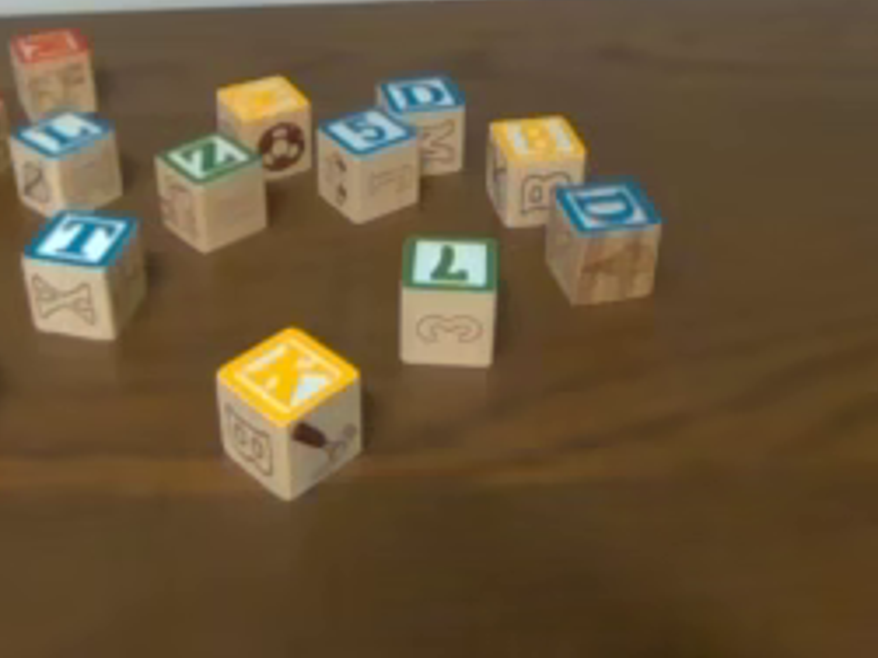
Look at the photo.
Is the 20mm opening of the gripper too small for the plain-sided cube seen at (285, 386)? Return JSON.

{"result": true}

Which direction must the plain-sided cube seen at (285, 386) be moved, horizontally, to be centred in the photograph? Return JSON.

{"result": "right"}

